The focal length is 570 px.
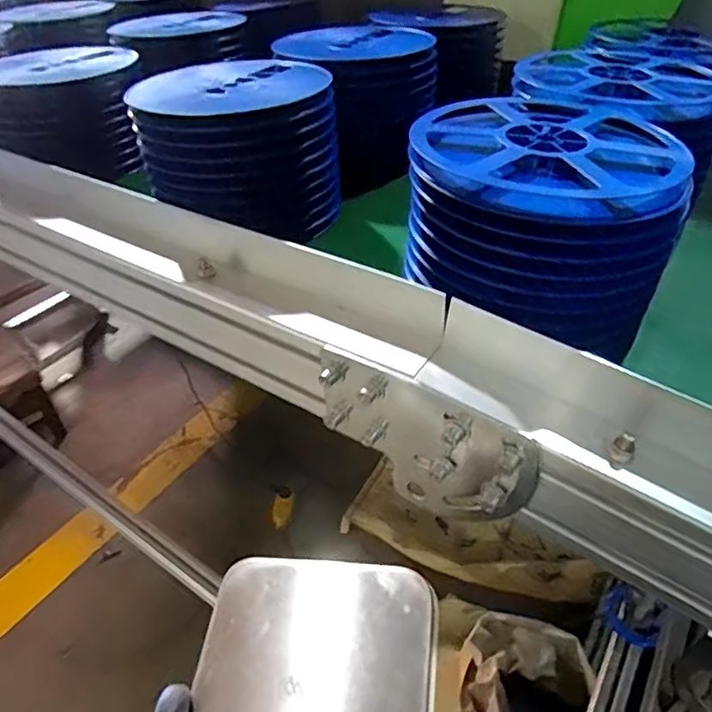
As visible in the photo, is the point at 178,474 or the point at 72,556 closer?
the point at 72,556

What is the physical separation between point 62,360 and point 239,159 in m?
1.989

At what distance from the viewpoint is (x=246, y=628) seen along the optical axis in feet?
1.199

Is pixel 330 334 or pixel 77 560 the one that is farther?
pixel 77 560

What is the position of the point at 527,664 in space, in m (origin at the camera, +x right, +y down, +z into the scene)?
(0.316, 0.566, 1.046)

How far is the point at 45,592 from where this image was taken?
1.508 m

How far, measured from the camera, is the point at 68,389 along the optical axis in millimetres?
1982

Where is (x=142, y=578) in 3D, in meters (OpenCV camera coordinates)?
(-0.560, 0.585, 1.499)

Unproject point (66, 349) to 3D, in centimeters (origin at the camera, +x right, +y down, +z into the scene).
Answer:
(-109.7, -2.4, 216.0)

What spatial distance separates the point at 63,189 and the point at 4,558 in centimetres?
121.4

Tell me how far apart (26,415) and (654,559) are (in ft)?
6.009

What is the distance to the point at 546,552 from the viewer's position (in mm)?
1505

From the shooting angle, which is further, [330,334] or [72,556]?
[72,556]

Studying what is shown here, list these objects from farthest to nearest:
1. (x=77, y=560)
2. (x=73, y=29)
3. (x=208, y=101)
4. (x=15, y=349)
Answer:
1. (x=15, y=349)
2. (x=77, y=560)
3. (x=73, y=29)
4. (x=208, y=101)

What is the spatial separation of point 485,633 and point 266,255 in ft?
2.789

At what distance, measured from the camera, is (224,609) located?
0.375 meters

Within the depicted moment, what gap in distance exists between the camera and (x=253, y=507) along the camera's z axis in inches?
66.11

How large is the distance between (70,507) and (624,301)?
1650 millimetres

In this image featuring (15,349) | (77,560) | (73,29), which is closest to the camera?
(73,29)

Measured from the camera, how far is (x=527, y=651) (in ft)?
3.358

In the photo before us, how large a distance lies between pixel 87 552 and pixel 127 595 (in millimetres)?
180

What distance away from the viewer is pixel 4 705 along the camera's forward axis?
1343mm

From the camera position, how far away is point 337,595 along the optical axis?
1.189 ft
